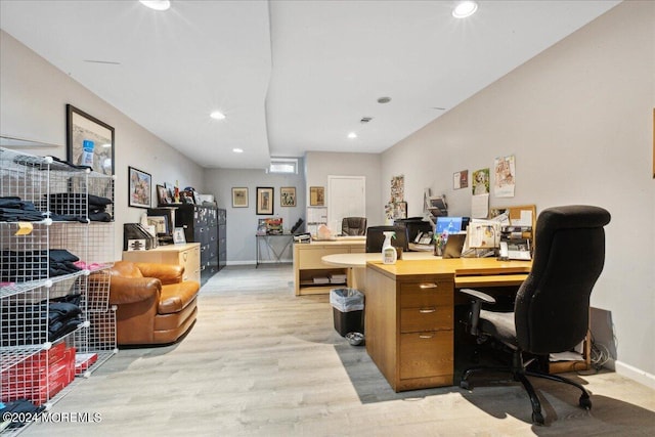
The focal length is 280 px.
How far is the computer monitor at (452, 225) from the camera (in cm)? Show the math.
Edges: (435, 225), (468, 225)
Actual size: about 36.8 cm
Size in pixels = 468 - 435 = 33 px
Distance = focal length * actual size / size in pixels = 280 * 36.8 / 33 = 312.2 cm
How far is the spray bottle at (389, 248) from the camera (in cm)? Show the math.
Edges: (389, 231), (389, 264)
Actual size: about 24.8 cm
Size in pixels = 264 - 231 = 33 px
Distance = focal length * actual size / size in pixels = 280 * 24.8 / 33 = 210.4 cm
